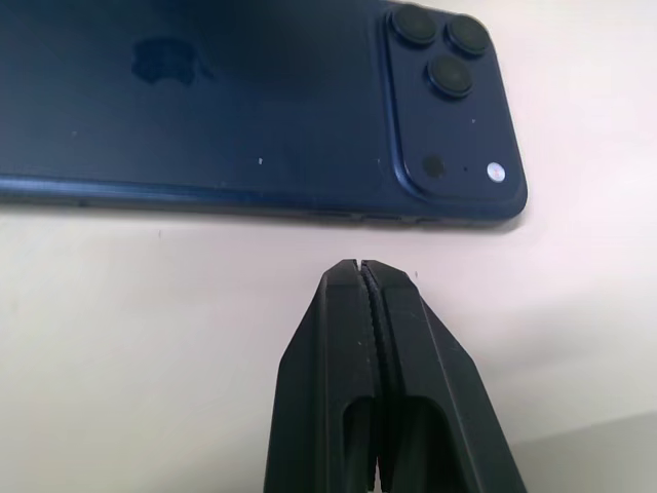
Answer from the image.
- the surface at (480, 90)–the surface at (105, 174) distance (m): 0.12
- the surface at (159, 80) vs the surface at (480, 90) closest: surface at (159, 80)
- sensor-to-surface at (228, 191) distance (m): 0.11
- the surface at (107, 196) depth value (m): 0.10
